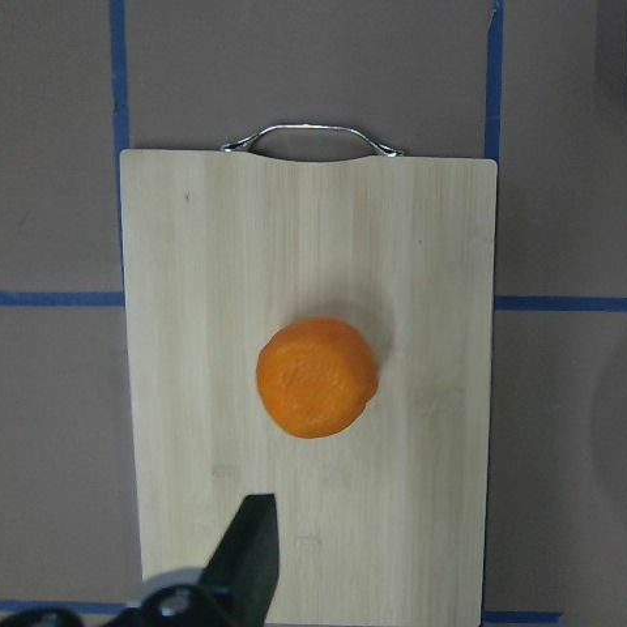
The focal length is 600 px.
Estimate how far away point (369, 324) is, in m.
0.40
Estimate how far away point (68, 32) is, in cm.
38.0
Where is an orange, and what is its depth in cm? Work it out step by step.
Position in the image: (316, 376)
Edges: (271, 416), (362, 335)
Apparent size = √((362 − 271)² + (416 − 335)²) = 122 px
True size ≈ 7.2 cm
Distance = focal length × true size / apparent size = 600 × 7.2 / 122 = 35.4 cm
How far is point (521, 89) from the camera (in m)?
0.39
